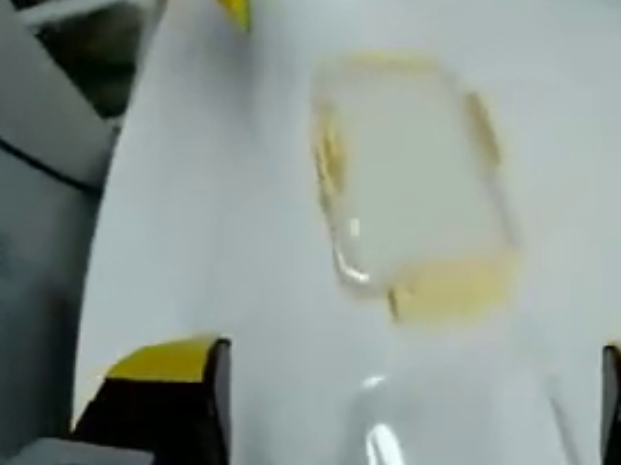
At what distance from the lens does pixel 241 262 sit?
0.268 meters

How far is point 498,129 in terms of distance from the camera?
1.012ft

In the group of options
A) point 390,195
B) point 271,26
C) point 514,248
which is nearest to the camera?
point 514,248

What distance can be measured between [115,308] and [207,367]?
0.175m

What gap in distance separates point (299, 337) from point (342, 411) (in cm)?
4.3

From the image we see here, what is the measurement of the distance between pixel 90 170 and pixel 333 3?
0.251 meters

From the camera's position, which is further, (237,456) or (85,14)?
(85,14)

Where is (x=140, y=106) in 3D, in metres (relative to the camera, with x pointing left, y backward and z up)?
(0.127, -0.334, 0.086)

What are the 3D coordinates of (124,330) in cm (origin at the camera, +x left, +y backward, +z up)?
(10.2, -24.9, -5.6)

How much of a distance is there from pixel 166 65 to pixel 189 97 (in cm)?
4.6

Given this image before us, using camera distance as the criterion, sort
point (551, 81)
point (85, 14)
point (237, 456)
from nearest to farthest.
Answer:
1. point (237, 456)
2. point (551, 81)
3. point (85, 14)

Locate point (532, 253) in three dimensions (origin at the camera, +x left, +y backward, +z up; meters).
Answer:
(-0.125, -0.258, -0.015)

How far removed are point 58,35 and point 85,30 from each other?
0.314 feet

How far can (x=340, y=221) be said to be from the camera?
278 mm

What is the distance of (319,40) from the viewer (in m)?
0.365

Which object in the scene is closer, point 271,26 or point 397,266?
point 397,266

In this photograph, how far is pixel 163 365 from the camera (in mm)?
105

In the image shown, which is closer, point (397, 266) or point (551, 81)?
point (397, 266)

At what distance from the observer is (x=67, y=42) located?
0.684 meters

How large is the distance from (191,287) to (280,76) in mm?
171

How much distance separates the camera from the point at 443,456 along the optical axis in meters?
0.207

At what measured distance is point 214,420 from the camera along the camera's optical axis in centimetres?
9.2

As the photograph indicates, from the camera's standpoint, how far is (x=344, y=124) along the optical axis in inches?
12.42
